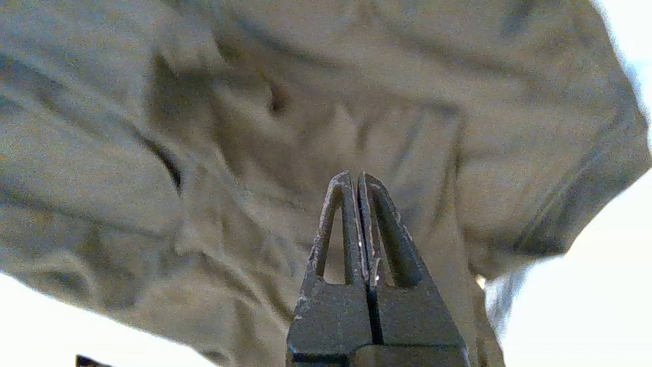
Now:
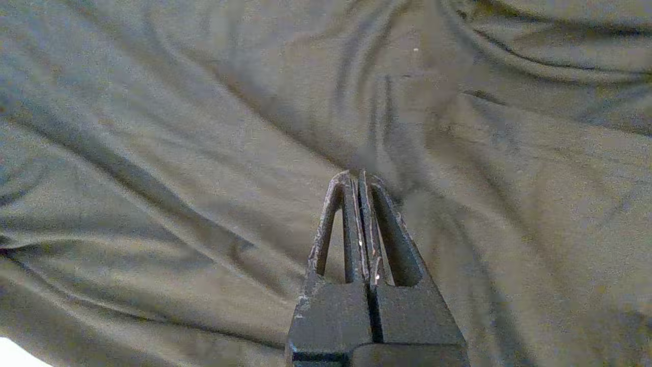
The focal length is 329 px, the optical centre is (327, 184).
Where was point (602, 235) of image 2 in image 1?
[415, 58]
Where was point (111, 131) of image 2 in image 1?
out of view
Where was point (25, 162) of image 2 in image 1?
out of view
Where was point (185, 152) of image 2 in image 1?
out of view
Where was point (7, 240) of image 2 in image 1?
out of view
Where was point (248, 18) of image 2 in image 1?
out of view
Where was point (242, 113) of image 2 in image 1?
out of view
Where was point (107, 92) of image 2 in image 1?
out of view
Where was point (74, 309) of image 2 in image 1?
out of view
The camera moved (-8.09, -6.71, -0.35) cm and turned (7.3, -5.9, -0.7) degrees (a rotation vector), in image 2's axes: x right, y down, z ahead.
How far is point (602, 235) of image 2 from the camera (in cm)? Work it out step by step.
Same point in image 1: (415, 58)
Lens distortion: small
Without the rotation = (415, 58) rotated by (-7.3, 5.9, 0.7) degrees = (449, 102)
Parallax in x = 449 − 602 = -153 px
Pixels from centre = 449 − 327 = 122 px
Depth = (focal length × move right − pixels from centre × move ahead) / parallax = (329 × (-8.09) − 122 × (-0.35)) / (-153) = (-2661.61 − (-42.7)) / (-153) = -2618.91 / (-153) = 17.1 cm
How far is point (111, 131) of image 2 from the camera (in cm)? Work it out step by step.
Same point in image 1: out of view, so can't triangulate
Estimated depth ≈ 22.1 cm
